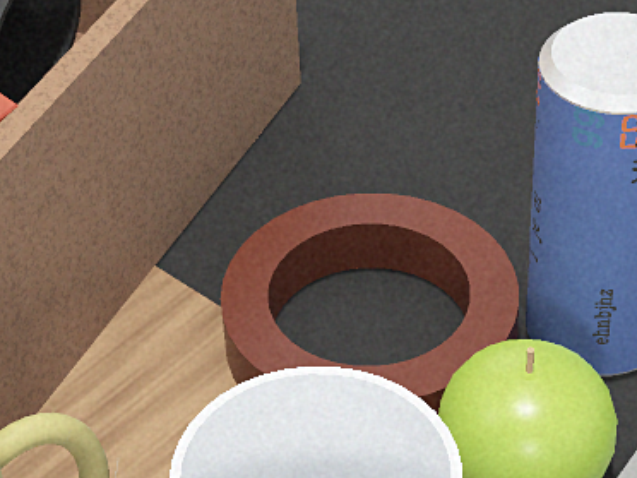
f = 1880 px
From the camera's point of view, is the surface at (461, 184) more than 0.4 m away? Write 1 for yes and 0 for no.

1

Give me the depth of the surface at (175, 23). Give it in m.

0.714

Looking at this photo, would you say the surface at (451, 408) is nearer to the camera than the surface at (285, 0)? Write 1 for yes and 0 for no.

1

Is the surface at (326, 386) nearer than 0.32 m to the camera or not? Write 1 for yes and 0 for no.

0

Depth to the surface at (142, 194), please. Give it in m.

0.731

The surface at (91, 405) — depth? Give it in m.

0.705

